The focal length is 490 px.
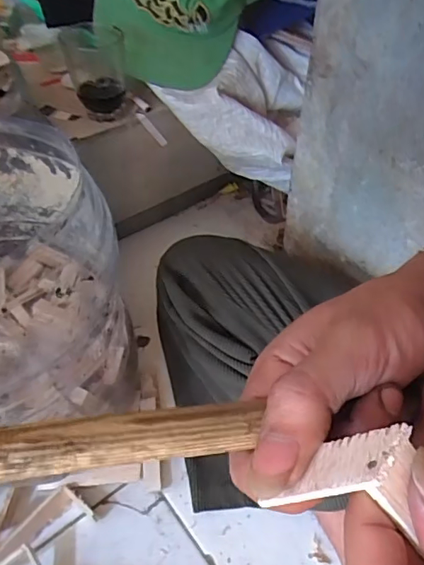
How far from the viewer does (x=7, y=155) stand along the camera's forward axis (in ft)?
1.58

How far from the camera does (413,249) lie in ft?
1.70

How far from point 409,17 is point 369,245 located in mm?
253

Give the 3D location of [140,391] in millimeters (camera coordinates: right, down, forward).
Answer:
(-84, 130, 594)

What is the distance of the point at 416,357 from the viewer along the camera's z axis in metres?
0.18

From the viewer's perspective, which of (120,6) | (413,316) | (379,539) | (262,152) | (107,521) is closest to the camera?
(379,539)

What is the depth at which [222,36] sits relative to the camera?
611 mm

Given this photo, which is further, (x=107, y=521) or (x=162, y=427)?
(x=107, y=521)

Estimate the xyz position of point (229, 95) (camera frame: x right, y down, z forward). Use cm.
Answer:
(2.4, -24.4, 62.7)

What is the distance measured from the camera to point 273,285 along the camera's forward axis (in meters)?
0.53

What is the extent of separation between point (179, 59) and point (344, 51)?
0.783ft

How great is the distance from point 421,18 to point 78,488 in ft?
1.81

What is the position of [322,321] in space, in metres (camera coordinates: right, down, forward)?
(0.046, 0.016, 0.198)

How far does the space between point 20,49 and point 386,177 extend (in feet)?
1.74

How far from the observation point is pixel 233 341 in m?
0.51

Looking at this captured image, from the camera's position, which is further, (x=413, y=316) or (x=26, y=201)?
(x=26, y=201)

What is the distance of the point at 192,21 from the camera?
0.57 meters

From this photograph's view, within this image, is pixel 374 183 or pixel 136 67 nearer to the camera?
pixel 374 183

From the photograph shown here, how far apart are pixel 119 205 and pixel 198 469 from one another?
0.38 meters

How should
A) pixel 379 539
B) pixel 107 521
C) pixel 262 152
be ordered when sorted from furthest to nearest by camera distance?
pixel 262 152, pixel 107 521, pixel 379 539

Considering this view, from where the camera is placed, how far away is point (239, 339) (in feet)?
1.68

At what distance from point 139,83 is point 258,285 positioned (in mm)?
306

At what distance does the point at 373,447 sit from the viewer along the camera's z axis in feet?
0.47
